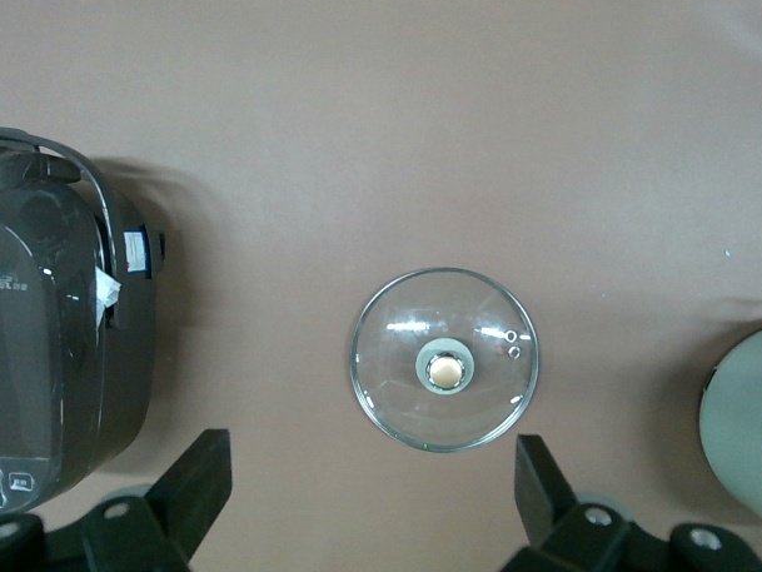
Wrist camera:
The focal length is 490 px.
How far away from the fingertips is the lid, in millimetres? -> ~407 mm
